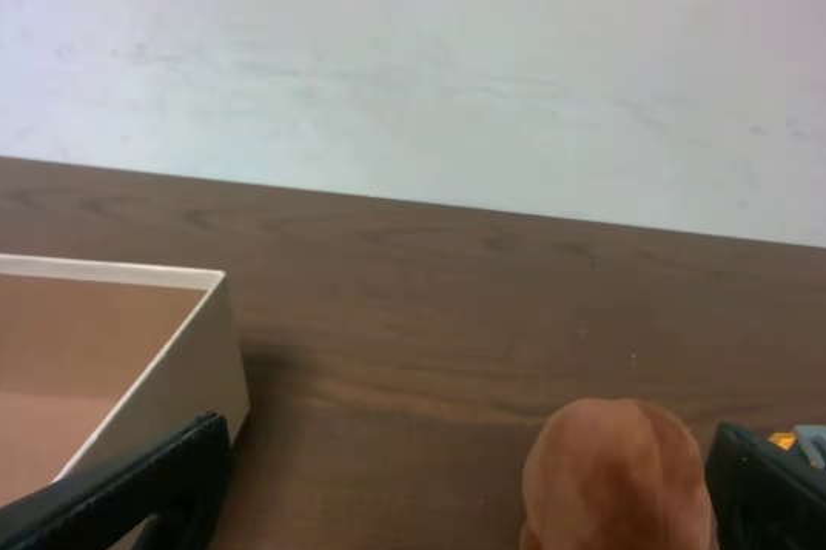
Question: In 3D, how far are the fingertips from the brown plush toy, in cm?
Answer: Estimated at 12.8 cm.

